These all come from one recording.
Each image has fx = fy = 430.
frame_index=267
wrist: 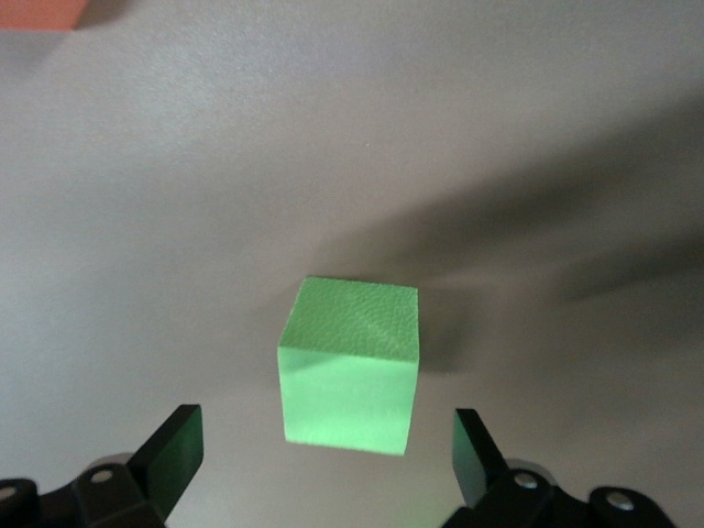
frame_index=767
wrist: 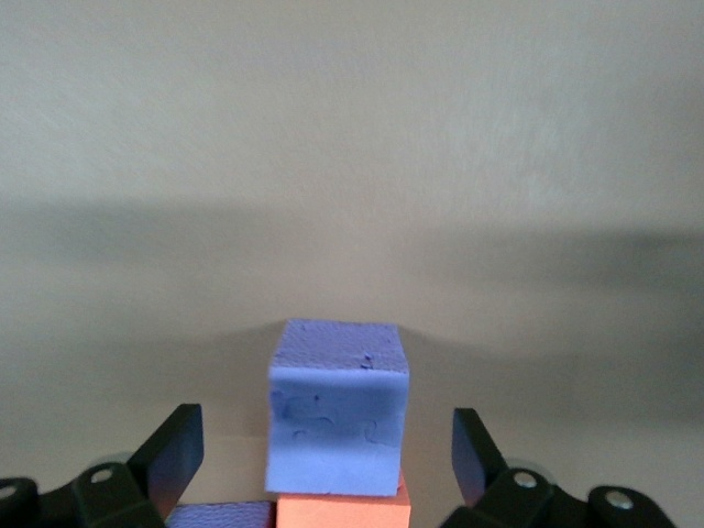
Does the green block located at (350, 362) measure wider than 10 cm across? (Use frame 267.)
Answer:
No.
